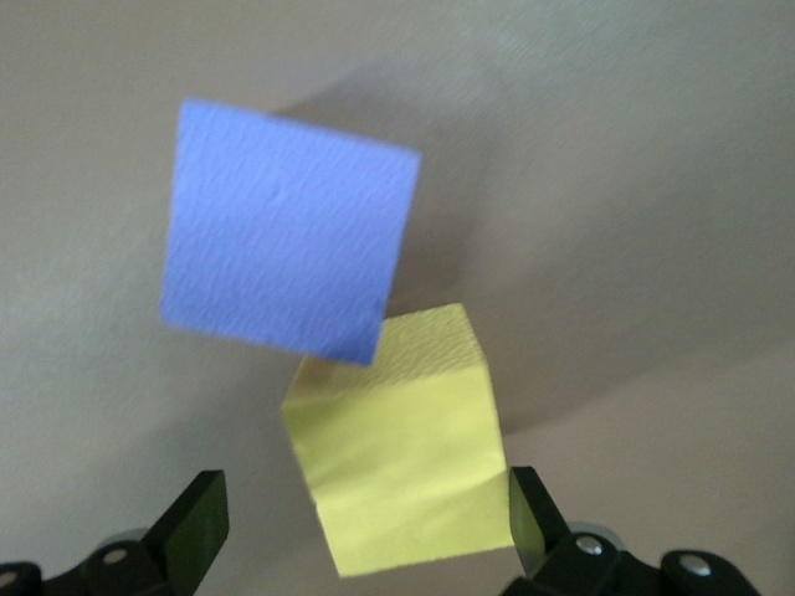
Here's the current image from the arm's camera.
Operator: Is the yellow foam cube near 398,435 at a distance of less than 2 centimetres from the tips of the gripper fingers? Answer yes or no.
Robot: no
